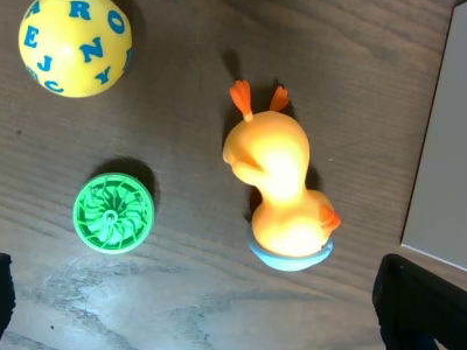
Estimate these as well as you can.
**Question:** Should the end effector go left or right so it's aligned with the green disc toy?
**Answer:** left

**Question:** displacement to the yellow ball, fingertip origin, gripper axes
Roughly is fine.
**Answer:** left: 60 mm, up: 37 mm, forward: 137 mm

**Question:** remaining end effector advance to the green disc toy? Roughly is fine.
**Answer:** 127 mm

